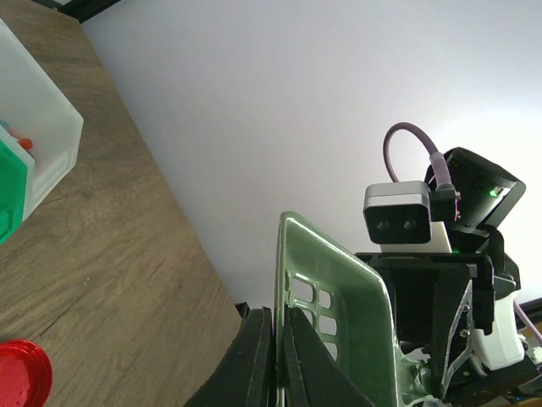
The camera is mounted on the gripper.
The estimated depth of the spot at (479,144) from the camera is 70.3 cm.
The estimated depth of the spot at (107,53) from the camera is 68.3 cm.
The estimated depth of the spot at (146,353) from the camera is 43.5 cm.
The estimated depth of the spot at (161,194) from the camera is 65.4 cm.
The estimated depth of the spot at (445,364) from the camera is 18.7 cm.
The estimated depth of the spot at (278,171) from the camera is 74.2 cm.
